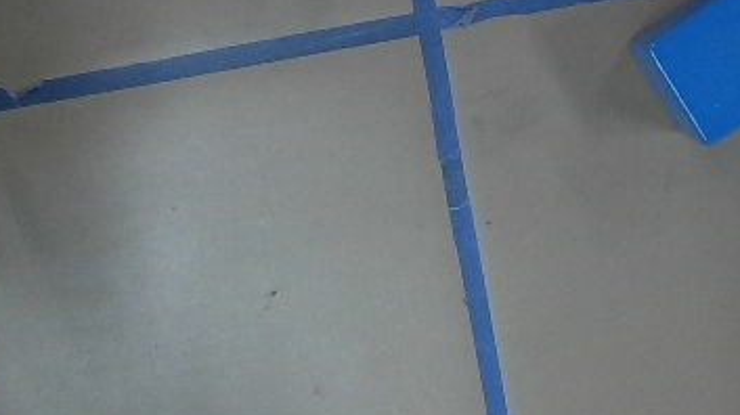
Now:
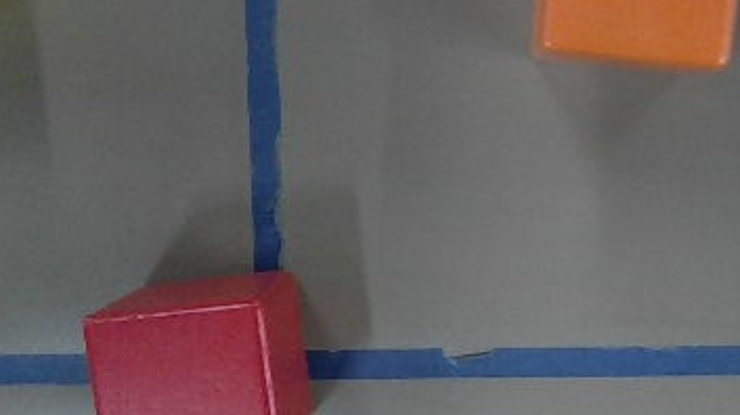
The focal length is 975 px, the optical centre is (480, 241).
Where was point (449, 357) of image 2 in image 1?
[11, 92]
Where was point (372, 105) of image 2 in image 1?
out of view
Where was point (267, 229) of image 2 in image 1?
out of view
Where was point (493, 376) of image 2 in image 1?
[45, 101]
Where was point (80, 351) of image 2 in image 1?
out of view
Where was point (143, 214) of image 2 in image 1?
out of view
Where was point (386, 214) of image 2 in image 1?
out of view
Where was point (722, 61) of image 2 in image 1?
out of view
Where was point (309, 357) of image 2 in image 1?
out of view
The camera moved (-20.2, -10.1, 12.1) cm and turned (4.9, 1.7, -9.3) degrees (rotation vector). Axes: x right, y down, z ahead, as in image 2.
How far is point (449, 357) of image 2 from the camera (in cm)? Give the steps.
Same point in image 1: (11, 92)
Lens distortion: small
With the camera's turn undone = (11, 92) rotated by (-4.9, -1.7, 9.3) degrees = (5, 99)
Parallax in x = 5 − 449 = -444 px
Pixels from centre = 5 − 480 = -475 px
Depth = (focal length × move right − pixels from centre × move ahead) ÷ parallax = (975 × (-20.2) − (-475) × 12.1) ÷ (-444) = (-19695 − (-5747.5)) ÷ (-444) = -13947.5 ÷ (-444) = 31.4 cm
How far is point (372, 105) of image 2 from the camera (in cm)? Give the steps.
Same point in image 1: out of view, so can't triangulate
Estimated depth ≈ 30.2 cm
